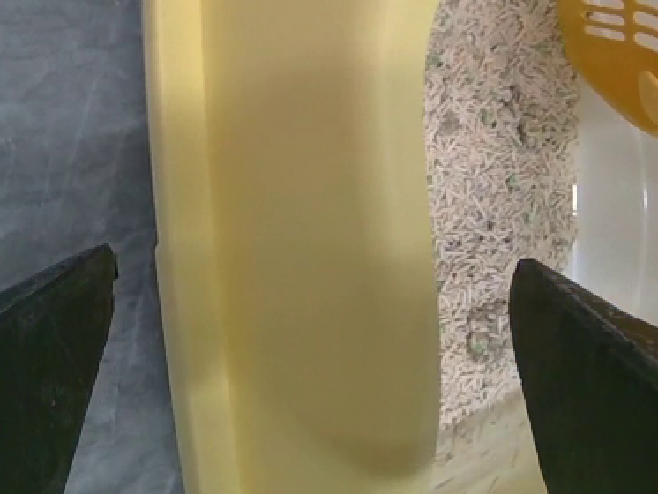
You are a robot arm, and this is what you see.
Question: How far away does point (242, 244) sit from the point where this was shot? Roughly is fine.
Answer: about 168 mm

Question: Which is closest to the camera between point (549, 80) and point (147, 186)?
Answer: point (147, 186)

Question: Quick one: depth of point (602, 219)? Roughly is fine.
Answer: about 374 mm

